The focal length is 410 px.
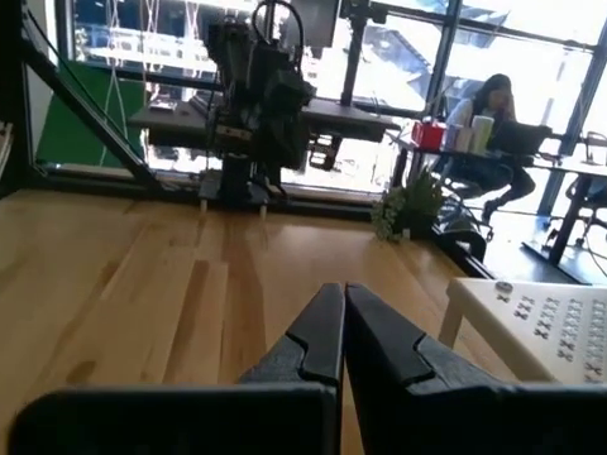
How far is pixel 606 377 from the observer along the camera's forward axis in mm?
173

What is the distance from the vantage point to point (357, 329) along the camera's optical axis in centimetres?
8.2

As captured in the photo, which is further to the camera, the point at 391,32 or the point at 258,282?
the point at 391,32

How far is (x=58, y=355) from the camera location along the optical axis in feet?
1.145

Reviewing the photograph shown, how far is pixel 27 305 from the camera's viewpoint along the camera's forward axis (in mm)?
406

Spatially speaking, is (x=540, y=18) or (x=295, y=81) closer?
(x=295, y=81)

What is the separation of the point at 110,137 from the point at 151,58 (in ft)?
9.862

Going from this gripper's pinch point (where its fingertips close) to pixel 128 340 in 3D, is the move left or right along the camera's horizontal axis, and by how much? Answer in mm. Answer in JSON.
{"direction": "left", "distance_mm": 175}

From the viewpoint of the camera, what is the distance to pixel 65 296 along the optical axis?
0.431 m

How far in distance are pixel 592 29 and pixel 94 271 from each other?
4645 mm

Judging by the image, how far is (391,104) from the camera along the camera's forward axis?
11.477 feet

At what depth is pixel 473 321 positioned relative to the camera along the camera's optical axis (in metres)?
0.219

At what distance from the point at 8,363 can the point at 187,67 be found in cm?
338.4

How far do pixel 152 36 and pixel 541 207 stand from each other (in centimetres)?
383.8

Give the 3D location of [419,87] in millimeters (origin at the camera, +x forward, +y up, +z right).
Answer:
(3495, 1199, 994)

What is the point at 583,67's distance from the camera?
371.8 centimetres

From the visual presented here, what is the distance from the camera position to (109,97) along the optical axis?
9.832 feet

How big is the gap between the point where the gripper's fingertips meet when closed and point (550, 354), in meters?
0.131

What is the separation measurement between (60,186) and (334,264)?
0.500m

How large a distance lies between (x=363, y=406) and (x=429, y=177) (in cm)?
67.0

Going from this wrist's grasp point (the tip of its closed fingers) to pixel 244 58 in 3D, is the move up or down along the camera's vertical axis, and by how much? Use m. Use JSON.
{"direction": "up", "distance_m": 0.267}

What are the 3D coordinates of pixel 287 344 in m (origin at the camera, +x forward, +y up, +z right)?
(0.069, -0.020, -0.003)

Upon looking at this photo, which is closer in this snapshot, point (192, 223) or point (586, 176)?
point (192, 223)

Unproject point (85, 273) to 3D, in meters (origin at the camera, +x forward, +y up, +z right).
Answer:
(0.480, -0.054, -0.257)

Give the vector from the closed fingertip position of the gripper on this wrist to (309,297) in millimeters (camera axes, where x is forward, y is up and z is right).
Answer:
(396, -68, -4)

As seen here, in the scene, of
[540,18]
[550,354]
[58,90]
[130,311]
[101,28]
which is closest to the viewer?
[550,354]

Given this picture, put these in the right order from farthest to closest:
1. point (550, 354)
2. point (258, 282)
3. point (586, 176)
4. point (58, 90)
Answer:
point (586, 176) → point (58, 90) → point (258, 282) → point (550, 354)
